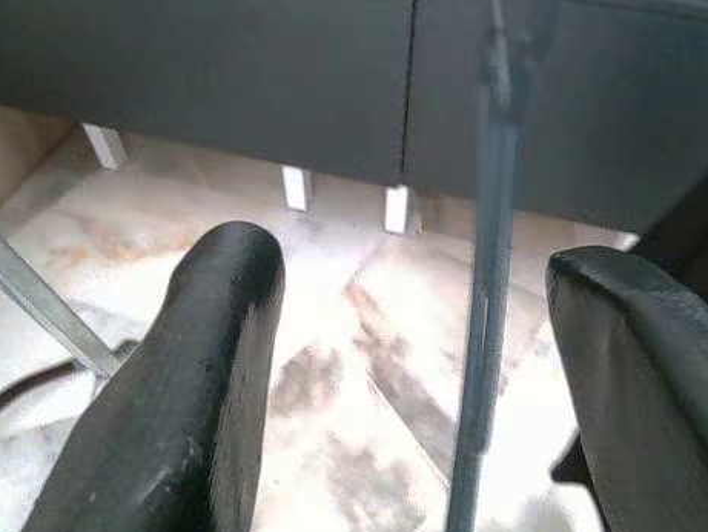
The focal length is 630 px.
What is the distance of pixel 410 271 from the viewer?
105.3cm

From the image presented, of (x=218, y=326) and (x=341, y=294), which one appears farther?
(x=341, y=294)

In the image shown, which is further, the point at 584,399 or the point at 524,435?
the point at 524,435

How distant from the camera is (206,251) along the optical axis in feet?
0.33

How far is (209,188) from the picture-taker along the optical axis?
1185mm

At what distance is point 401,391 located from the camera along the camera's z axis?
0.93 meters

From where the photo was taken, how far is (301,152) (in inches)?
35.64

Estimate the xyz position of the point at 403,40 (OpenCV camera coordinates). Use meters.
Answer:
(0.057, -0.257, 0.706)

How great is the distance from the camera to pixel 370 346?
974mm

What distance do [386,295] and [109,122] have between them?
510 millimetres

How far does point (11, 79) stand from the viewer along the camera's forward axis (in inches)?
38.05

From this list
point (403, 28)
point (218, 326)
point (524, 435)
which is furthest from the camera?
point (524, 435)

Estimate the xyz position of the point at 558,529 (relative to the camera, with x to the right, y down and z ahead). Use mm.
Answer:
(259, 333, 808)

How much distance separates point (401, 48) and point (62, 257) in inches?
28.01

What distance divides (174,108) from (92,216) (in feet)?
1.15

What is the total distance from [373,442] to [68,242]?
643 millimetres

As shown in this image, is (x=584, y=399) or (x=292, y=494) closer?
(x=584, y=399)

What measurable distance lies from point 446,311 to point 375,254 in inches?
6.31

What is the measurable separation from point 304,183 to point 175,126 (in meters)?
0.27

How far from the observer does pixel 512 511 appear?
82.4 centimetres

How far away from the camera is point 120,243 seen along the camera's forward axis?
3.645ft

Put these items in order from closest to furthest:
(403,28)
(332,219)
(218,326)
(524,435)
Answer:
(218,326), (403,28), (524,435), (332,219)

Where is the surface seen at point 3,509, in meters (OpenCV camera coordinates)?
(-0.452, 0.314, 0.845)
